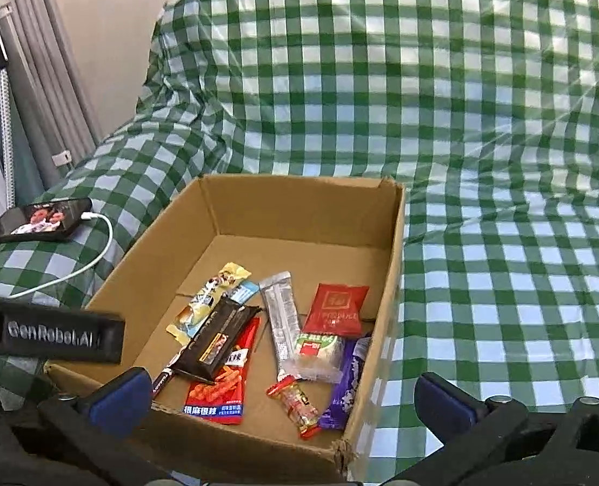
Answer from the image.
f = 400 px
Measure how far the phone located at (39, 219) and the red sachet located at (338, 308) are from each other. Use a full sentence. Between the phone located at (39, 219) and the red sachet located at (338, 308), the distance is 389 millimetres.
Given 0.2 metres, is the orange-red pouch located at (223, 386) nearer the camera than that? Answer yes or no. No.
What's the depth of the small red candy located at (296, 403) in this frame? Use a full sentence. The small red candy located at (296, 403) has a depth from the camera of 351 millimetres.
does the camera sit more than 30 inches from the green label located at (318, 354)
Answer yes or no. No.
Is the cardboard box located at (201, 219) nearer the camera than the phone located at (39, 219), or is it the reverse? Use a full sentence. Between the cardboard box located at (201, 219) and the phone located at (39, 219), the one more in the foreground is the phone.
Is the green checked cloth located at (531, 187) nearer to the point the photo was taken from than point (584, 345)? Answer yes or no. No.
